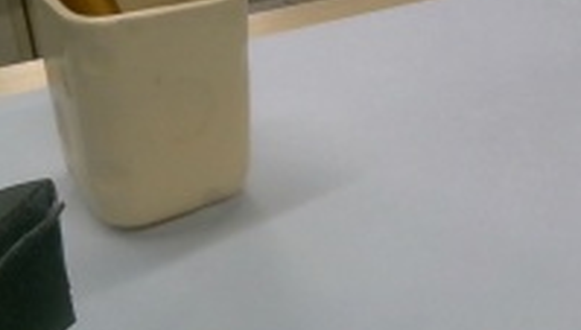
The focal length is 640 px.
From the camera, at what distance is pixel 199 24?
268 millimetres

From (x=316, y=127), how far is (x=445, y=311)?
0.535 ft

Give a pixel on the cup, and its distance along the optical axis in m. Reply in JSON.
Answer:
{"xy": [147, 89], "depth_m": 0.268}

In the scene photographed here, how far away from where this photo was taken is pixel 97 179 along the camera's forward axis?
0.952 ft

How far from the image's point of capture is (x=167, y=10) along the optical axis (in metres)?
0.257

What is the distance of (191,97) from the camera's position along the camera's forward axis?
0.927 ft

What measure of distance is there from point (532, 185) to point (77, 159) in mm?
240

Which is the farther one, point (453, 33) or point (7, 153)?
point (453, 33)

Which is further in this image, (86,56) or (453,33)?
(453,33)

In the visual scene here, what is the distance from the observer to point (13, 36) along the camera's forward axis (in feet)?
4.800

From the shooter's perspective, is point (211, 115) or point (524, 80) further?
point (524, 80)

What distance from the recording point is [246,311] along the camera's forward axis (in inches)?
10.52

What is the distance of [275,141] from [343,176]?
0.052 metres

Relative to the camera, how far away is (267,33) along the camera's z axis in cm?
57.5

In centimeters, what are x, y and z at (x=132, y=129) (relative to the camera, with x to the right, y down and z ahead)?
(-6.8, -1.5, 27.5)

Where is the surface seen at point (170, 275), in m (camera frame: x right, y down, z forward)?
(-0.054, 0.050, 0.284)

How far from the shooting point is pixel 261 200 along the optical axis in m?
0.333

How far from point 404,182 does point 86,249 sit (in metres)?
0.169
